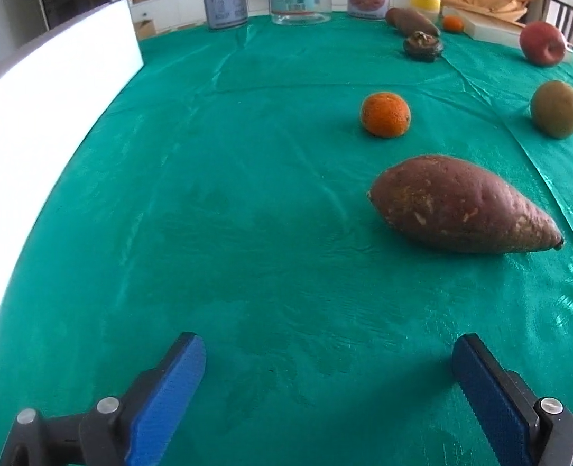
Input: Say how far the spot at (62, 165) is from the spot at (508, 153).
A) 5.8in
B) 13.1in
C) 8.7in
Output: B) 13.1in
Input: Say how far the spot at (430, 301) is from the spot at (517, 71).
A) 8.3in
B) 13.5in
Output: B) 13.5in
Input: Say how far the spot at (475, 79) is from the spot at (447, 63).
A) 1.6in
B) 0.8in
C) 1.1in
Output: A) 1.6in
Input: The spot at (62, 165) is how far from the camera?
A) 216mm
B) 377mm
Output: A) 216mm
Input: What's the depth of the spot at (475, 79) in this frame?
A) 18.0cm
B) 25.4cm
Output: B) 25.4cm
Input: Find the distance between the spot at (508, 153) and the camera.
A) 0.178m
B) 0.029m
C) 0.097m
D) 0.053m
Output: A) 0.178m
